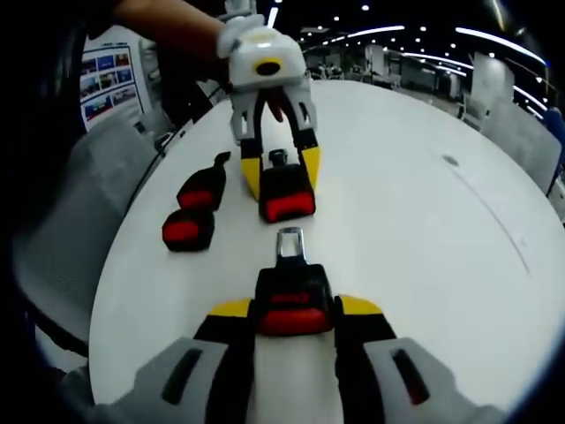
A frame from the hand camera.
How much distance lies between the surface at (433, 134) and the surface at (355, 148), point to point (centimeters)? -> 29.8
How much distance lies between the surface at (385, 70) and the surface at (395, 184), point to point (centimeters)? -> 603.1
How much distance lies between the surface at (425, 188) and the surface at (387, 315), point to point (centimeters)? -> 18.2
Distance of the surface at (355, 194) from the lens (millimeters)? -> 202
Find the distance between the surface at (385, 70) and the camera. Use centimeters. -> 359.5
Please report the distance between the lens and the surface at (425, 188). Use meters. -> 0.200
